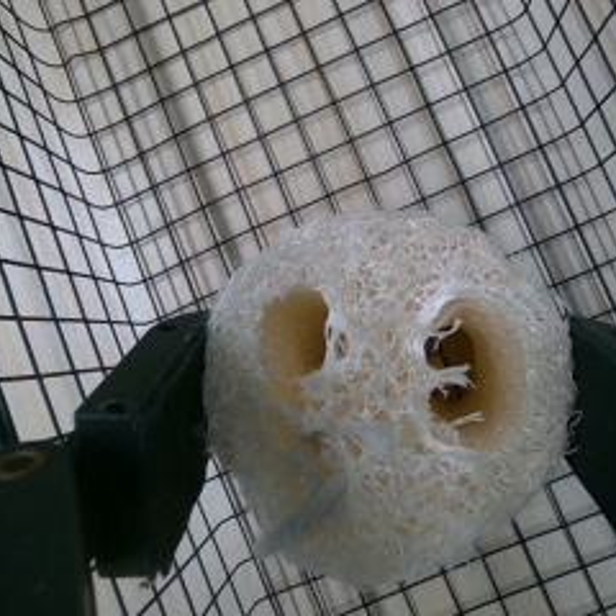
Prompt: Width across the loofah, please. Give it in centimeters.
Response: 5.7 cm

